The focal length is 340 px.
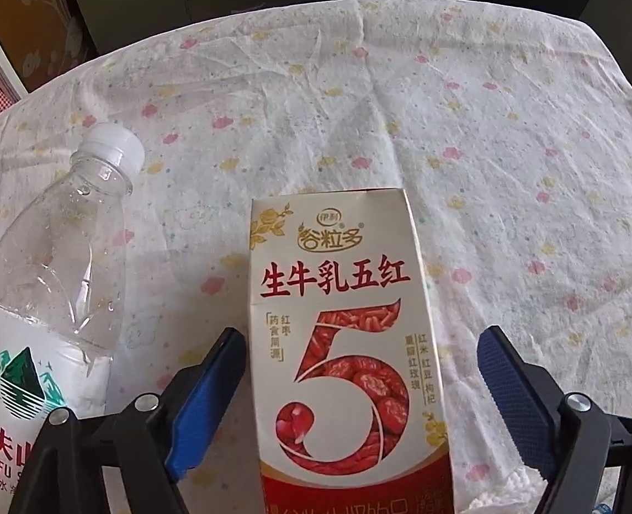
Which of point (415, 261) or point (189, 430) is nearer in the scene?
point (189, 430)

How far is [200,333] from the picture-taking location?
0.127 meters

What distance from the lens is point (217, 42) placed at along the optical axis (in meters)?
0.163

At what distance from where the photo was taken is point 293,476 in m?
0.076

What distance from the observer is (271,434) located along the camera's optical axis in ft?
0.266

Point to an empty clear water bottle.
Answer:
[51, 323]

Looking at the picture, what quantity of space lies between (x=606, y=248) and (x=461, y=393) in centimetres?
12.1

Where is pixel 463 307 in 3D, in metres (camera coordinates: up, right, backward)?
(-0.021, 0.060, -0.129)

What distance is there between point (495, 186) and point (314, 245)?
0.107 meters

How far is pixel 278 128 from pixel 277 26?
0.071 meters

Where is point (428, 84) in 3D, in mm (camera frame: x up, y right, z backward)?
(103, 65, -177)

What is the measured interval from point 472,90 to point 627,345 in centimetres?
17.8

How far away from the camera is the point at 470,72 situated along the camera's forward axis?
18.3 cm

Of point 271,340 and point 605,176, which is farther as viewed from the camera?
point 605,176

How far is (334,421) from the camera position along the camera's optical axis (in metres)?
0.082

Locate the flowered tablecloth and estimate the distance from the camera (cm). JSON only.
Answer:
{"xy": [471, 114], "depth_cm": 16.9}

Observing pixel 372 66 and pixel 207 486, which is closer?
pixel 207 486

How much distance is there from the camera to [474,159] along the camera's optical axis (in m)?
0.157

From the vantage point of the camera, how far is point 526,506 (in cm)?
9.4
